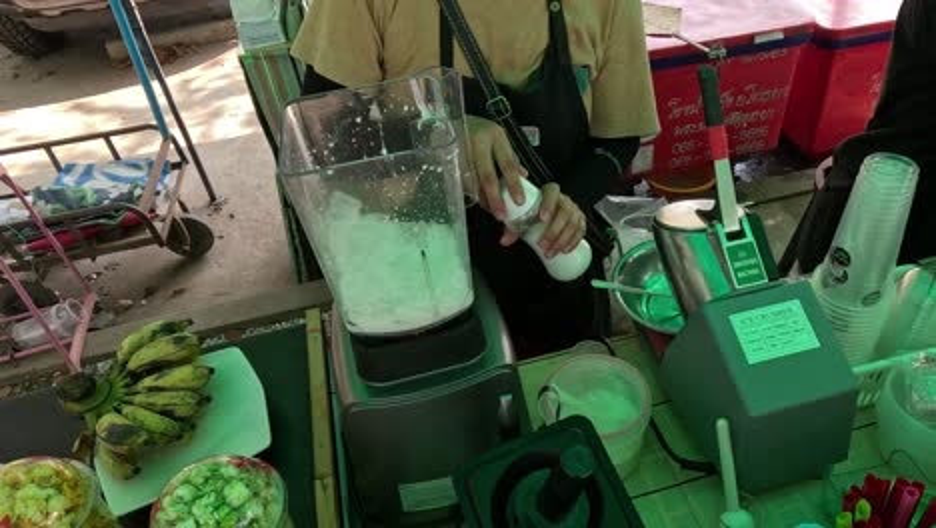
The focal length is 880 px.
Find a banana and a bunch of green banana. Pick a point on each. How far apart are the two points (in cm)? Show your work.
Banana: pixel (171, 403), depth ≈ 87.1 cm
Bunch of green banana: pixel (143, 397), depth ≈ 86.9 cm
Difference across the image ≈ 2.8 cm
Depth difference = 87.1 - 86.9 = 0.2 cm
Straight-line distance = √(difference across the image² + depth difference²) = √(2.8² + 0.2²) = 2.8 cm
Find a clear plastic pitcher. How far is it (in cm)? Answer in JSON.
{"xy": [385, 199], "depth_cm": 80.3}
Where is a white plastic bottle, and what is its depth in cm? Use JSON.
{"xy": [535, 233], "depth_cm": 92.1}
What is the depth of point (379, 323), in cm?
81.3
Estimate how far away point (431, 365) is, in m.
0.821
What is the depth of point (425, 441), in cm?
84.3
